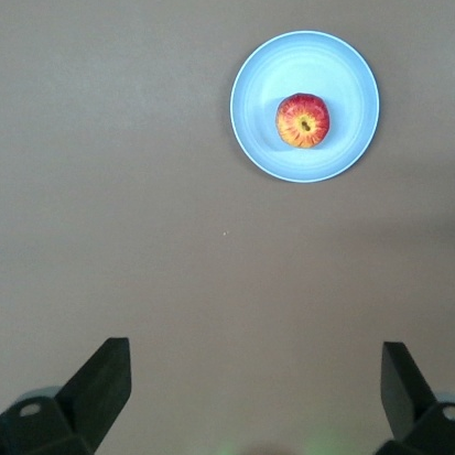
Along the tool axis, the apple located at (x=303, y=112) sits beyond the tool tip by 0.380 m.
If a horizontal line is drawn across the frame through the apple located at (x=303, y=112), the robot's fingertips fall below it.
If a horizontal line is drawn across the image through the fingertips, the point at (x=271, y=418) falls below it.
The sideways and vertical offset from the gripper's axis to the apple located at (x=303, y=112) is 0.035 m to the right and 0.144 m up.
